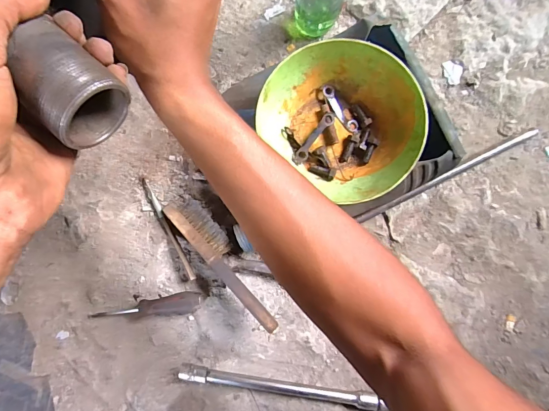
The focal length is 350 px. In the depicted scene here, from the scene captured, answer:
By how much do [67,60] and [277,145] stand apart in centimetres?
32.9

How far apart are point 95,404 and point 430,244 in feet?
1.865

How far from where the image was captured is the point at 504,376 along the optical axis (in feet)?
1.690

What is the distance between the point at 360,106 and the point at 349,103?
15 millimetres

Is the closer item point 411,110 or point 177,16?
point 177,16

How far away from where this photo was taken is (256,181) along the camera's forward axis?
0.238 meters

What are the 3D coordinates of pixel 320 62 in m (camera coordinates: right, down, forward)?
(0.056, -0.181, 0.440)

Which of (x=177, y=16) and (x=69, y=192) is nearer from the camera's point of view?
(x=177, y=16)

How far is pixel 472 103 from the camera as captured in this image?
539mm

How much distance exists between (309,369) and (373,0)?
557 mm

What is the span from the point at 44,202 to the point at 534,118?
62.9 centimetres

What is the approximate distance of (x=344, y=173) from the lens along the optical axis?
0.471 metres

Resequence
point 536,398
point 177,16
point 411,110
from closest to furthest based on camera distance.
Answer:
point 177,16
point 411,110
point 536,398

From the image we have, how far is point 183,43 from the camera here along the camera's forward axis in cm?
21.3

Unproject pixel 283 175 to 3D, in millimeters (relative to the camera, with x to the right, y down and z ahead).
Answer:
(5, -22, 247)

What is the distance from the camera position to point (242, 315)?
52.7cm

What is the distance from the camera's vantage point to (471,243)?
52.6 cm

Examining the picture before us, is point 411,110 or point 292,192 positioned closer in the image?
point 292,192

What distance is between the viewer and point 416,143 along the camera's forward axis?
1.393ft

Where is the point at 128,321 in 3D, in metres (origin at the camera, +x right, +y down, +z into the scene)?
(-0.234, 0.185, 0.540)

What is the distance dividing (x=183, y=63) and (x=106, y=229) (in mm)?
409

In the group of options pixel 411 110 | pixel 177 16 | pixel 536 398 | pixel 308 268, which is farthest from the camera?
pixel 536 398

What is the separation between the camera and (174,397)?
1.707 ft
